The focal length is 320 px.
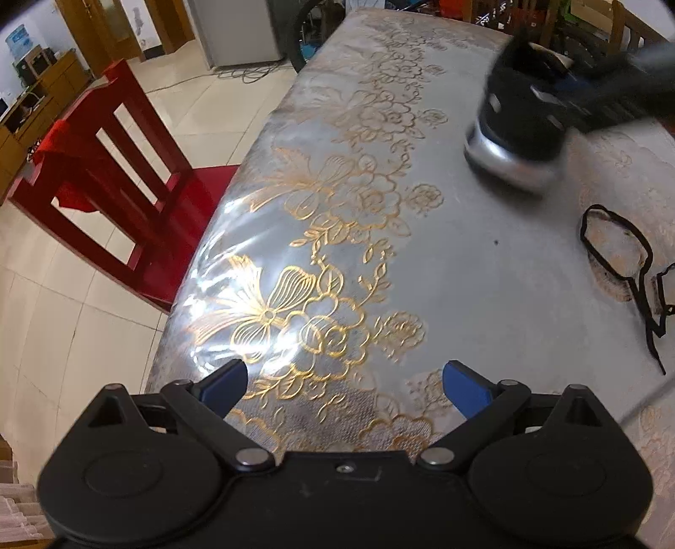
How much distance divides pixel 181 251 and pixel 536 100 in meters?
0.691

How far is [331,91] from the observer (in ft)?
0.990

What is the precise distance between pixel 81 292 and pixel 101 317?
234mm

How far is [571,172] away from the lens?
0.827ft

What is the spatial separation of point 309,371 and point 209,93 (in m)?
2.033

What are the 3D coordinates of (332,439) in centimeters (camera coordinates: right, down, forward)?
(-0.8, 9.3, 17.6)

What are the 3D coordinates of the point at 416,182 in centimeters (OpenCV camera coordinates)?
(5.8, -8.7, 24.6)

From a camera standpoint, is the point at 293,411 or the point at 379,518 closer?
the point at 379,518

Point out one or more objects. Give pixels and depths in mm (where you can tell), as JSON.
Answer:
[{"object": "black lace", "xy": [616, 253]}, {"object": "flowered table", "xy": [464, 275], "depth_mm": 213}, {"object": "sneaker", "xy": [508, 159], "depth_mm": 204}, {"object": "red chair", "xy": [113, 178], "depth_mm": 476}]

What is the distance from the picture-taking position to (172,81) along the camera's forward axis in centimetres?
170.0

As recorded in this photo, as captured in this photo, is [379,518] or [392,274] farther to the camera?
[392,274]

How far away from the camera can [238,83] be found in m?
1.563

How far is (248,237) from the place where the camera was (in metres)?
0.231

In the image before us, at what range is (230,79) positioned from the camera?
1.595 m

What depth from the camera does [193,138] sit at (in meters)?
1.386

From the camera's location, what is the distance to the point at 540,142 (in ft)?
0.601

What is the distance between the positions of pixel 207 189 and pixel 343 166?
0.574 metres

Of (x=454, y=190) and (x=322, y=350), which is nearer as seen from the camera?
(x=322, y=350)
